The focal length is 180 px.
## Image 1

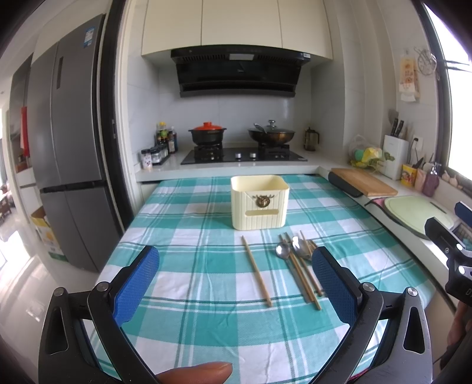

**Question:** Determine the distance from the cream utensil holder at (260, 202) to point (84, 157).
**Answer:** around 978 millimetres

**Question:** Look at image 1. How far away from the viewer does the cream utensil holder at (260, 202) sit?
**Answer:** around 490 millimetres

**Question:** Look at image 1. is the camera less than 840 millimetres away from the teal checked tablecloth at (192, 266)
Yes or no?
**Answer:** yes

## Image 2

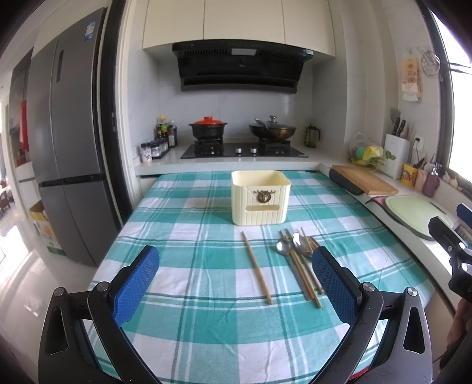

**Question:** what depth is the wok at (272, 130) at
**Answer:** around 1024 millimetres

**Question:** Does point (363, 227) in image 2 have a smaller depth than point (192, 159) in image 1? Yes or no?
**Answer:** yes

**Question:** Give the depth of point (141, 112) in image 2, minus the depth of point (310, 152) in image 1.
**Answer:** -341 millimetres

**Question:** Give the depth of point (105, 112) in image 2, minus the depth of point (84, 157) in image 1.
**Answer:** -100 millimetres

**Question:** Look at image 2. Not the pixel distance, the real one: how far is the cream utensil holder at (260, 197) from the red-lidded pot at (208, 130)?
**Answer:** around 737 millimetres

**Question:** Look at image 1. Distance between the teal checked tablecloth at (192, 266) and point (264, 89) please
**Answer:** around 1298 millimetres

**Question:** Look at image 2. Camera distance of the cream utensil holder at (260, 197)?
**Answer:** around 483 millimetres

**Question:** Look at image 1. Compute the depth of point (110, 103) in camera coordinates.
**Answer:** around 647 millimetres

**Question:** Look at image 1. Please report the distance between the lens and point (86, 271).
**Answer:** around 1125 millimetres

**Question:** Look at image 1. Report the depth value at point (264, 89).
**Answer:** around 1199 millimetres

